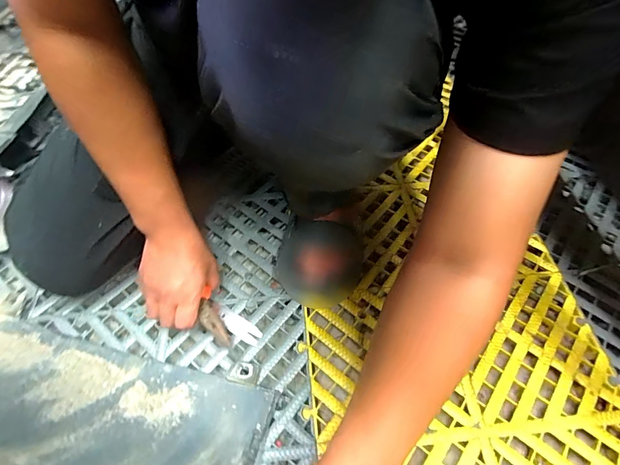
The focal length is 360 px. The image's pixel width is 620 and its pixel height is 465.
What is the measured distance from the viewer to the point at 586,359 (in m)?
0.486

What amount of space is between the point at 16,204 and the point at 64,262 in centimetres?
10.6

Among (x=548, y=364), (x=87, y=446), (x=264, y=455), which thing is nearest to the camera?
(x=87, y=446)

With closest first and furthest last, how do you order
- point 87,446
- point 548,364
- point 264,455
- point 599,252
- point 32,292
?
point 87,446 → point 264,455 → point 548,364 → point 32,292 → point 599,252

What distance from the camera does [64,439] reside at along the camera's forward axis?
0.359 metres

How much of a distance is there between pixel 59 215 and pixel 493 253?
0.475m

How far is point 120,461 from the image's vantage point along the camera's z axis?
0.348 meters

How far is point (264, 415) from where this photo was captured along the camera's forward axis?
430mm

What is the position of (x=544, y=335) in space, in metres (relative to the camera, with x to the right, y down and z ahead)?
(0.340, 0.149, 0.516)

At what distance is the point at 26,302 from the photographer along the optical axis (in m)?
0.518

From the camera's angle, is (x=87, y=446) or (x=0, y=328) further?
(x=0, y=328)

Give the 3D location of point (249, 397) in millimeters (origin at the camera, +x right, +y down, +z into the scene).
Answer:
(-76, 207, 446)

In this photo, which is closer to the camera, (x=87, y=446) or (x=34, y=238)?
(x=87, y=446)

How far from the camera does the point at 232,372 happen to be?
45.5cm

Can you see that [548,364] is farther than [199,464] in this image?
Yes

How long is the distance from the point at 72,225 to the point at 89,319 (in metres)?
0.156

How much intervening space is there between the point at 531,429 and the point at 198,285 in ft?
1.467

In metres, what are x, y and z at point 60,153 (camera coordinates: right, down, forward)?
(-0.309, -0.097, 0.439)

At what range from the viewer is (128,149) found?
37.3cm

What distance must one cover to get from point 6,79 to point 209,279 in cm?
70.0

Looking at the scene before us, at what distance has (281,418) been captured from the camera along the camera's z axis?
436 millimetres

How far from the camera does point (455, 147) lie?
287 millimetres

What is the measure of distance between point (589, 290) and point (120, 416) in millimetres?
679
